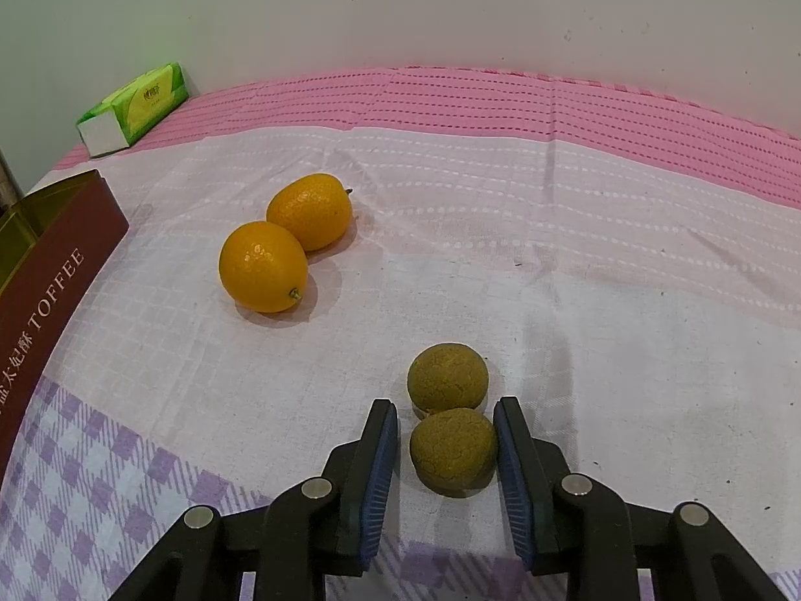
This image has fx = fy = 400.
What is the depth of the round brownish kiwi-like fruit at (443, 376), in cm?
12.3
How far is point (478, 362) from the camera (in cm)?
12.3
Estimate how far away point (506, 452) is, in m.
0.098
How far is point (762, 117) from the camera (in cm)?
28.5
